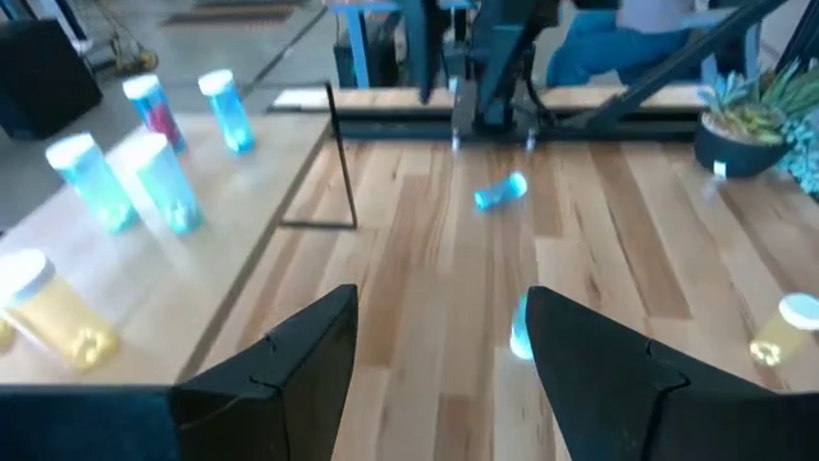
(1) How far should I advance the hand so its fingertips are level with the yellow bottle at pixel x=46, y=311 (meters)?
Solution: 0.066 meters
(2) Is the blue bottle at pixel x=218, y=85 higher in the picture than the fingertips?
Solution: yes
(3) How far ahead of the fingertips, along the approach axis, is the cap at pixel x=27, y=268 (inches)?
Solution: 2.6 inches
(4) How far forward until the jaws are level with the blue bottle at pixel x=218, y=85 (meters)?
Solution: 0.246 meters
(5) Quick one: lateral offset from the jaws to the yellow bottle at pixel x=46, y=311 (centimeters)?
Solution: 17.7 centimeters left
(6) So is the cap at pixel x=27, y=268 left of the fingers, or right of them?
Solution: left
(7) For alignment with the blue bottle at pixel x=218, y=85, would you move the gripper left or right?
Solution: left
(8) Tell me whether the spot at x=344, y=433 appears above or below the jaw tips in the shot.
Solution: below
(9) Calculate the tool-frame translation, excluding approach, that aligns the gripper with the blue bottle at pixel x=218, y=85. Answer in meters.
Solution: 0.163 meters left and 0.055 meters up
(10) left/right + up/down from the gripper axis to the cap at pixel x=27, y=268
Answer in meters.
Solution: 0.179 meters left and 0.020 meters down
